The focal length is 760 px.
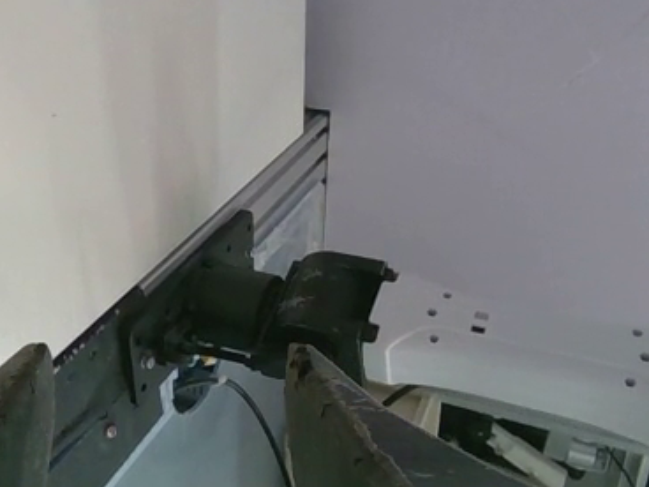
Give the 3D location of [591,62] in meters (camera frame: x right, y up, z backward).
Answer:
(0.226, 0.157, -0.721)

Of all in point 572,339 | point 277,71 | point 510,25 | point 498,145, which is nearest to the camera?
point 572,339

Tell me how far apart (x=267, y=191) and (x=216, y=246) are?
12.4 cm

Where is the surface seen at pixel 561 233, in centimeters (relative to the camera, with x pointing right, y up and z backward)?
(22.6, 0.9, -80.2)

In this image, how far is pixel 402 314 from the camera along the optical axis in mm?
508

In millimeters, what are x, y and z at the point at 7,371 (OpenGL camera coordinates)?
(-51, -21, -115)

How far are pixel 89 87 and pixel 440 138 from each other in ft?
1.490

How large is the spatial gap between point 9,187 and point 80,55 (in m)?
0.087

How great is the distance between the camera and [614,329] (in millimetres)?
479

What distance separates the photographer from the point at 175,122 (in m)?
0.517

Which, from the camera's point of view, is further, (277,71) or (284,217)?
(284,217)

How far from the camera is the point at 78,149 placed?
414mm

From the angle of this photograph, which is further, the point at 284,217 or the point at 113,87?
the point at 284,217

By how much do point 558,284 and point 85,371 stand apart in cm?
53.4

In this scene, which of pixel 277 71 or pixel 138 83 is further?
pixel 277 71

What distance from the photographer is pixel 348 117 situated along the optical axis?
32.16 inches

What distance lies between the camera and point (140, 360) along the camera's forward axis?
1.669 feet

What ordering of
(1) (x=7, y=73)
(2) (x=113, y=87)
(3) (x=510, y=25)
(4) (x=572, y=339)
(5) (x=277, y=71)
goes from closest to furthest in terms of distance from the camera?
(1) (x=7, y=73) → (2) (x=113, y=87) → (4) (x=572, y=339) → (5) (x=277, y=71) → (3) (x=510, y=25)

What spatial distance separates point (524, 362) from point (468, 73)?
1.194 ft

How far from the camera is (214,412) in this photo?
670 millimetres

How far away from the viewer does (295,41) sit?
701 mm

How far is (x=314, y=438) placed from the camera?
0.359ft

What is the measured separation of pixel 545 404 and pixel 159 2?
33.8 cm
